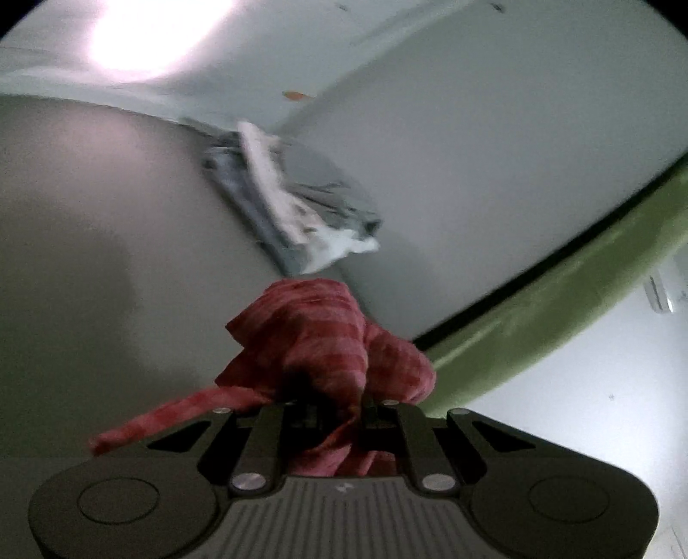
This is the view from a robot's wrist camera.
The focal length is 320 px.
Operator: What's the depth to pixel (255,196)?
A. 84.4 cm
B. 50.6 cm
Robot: B.
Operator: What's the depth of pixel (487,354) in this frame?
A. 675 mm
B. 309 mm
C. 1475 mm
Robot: A.
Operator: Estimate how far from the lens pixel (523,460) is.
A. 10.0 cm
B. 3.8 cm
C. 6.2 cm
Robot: C.
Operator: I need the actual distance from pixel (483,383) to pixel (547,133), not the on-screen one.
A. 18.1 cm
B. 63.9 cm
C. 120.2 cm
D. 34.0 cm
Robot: B.
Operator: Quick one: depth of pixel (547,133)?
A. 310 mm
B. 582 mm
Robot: B.
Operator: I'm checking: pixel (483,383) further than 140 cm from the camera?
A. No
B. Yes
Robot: A.
